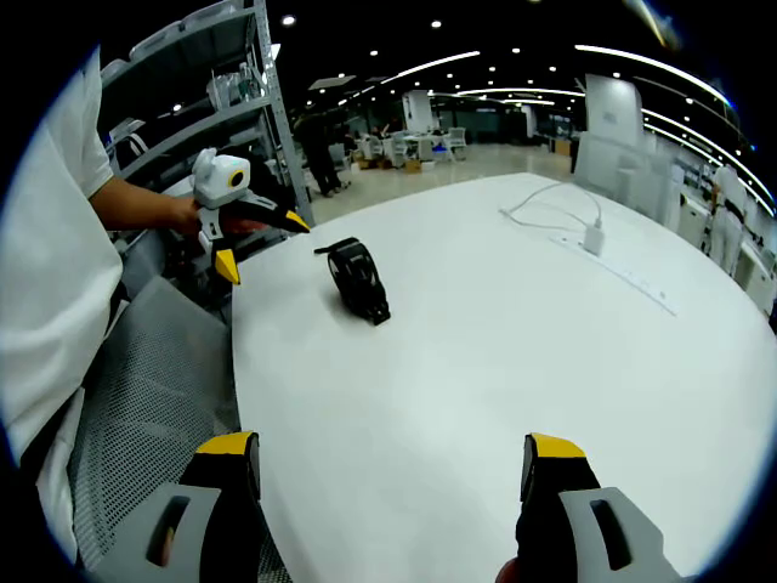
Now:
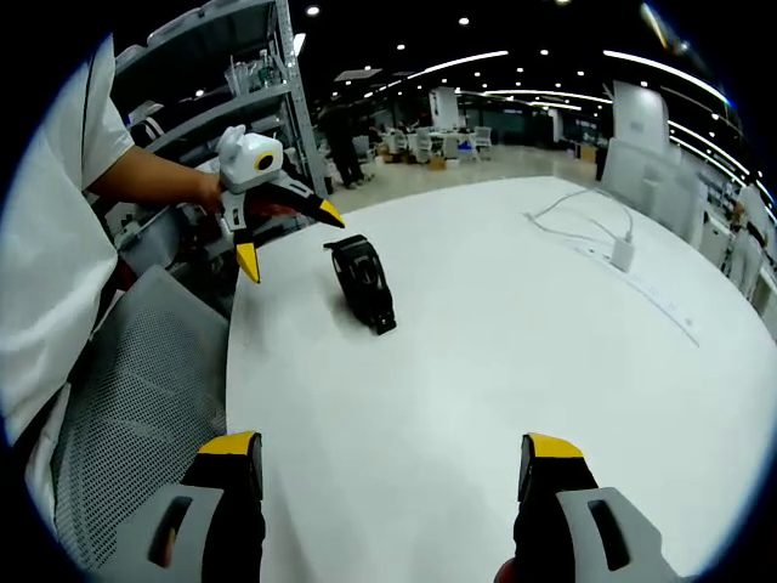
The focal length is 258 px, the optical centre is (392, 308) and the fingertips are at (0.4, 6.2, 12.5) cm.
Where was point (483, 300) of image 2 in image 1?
[467, 290]
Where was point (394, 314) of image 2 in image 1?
[388, 305]
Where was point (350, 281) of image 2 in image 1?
[347, 278]
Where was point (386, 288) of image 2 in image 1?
[379, 283]
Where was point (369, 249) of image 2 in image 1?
[362, 249]
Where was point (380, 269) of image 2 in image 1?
[373, 266]
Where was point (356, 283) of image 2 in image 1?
[353, 279]
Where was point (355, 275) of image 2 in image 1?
[351, 272]
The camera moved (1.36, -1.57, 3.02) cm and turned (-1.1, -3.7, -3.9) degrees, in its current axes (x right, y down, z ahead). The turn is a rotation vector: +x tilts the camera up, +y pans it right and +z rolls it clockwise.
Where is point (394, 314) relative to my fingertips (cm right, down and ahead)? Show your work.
Same point in image 1: (388, 305)
Lens distortion: small
Without the rotation = (388, 305) rotated by (1.1, 3.7, 3.9) degrees = (405, 300)
Disparity in y = 300 − 314 = -14 px
Pixels from centre = 300 − 308 = -8 px
Depth = (focal length × move down − pixels from centre × move ahead) ÷ disparity = (258 × (-1.57) − (-8) × 3.02) ÷ (-14) = (-405.06 − (-24.16)) ÷ (-14) = -380.9 ÷ (-14) = 27.2 cm
Right of the camera = (x − centre x) × depth ÷ focal length = (394 − 392) × 27.2 ÷ 258 = 0.2 cm
Down from the camera = (y − centre y) × depth ÷ focal length = (314 − 308) × 27.2 ÷ 258 = 0.6 cm
From the fingertips = (right, down, depth) − fingertips = (0.2, 0.6, 27.2) − (0.4, 6.2, 12.5) = (-0.2, -5.6, 14.7) cm
Between the fingers? no
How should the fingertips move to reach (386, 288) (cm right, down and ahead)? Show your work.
Same point in image 1: (379, 283)
Lens distortion: too large to triangulate
Depth ≈ 28.2 cm
Right of the camera = (x − centre x) × depth ÷ focal length = (386 − 392) × 28.2 ÷ 258 = -0.7 cm
Down from the camera = (y − centre y) × depth ÷ focal length = (288 − 308) × 28.2 ÷ 258 = -2.2 cm
From the fingertips = (right, down, depth) − fingertips = (-0.7, -2.2, 28.2) − (0.4, 6.2, 12.5) = (-1.1, -8.4, 15.7) cm
Between the fingers? no
